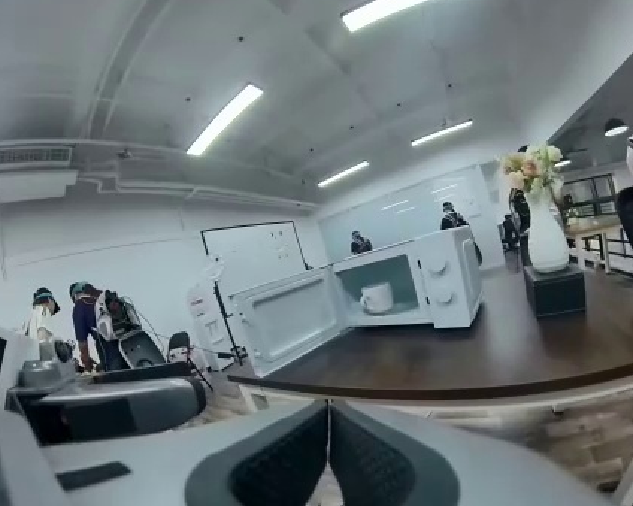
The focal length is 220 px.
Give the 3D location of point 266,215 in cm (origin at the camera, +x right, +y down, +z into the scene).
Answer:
(-111.9, -84.9, 507.0)

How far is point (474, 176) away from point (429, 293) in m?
5.50

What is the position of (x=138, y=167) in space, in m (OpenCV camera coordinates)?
(-2.696, -1.377, 2.946)

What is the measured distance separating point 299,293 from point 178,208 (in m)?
3.81

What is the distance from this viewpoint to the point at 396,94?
12.901 feet

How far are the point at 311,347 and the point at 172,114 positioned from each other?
3.82m

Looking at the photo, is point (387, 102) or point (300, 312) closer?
point (300, 312)

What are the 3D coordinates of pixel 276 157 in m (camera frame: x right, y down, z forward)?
(-0.942, -2.286, 5.288)

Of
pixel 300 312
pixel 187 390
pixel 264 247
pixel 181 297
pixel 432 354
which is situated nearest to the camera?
pixel 187 390

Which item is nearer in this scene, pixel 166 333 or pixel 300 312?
pixel 300 312

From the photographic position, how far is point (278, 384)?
0.53 m

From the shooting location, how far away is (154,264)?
3077 millimetres

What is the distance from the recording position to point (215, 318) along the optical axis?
10.993 feet

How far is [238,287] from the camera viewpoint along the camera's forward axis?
2.30 m

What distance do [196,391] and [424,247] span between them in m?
0.55

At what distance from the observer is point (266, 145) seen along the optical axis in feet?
15.30

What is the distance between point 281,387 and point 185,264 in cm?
356.4

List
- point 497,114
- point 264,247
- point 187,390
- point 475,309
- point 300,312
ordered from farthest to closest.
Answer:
point 497,114, point 264,247, point 300,312, point 475,309, point 187,390

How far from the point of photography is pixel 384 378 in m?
0.40

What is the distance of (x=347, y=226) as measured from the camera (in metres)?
6.18

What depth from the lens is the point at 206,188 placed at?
11.634ft

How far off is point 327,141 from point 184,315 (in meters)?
4.70

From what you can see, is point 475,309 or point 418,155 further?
point 418,155
